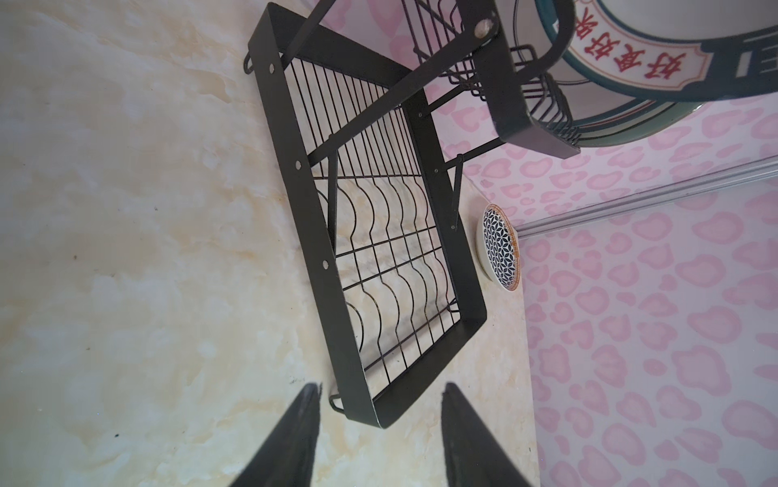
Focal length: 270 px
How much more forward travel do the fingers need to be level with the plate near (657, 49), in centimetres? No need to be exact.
Around 15 centimetres
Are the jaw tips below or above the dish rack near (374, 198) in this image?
Below
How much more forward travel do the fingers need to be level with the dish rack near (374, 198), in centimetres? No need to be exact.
Around 33 centimetres
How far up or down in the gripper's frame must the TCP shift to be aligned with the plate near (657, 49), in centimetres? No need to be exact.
Up: 11 centimetres
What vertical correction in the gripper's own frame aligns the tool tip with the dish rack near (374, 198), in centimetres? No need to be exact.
Down: 4 centimetres
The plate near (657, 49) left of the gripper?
No
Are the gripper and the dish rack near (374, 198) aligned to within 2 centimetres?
No
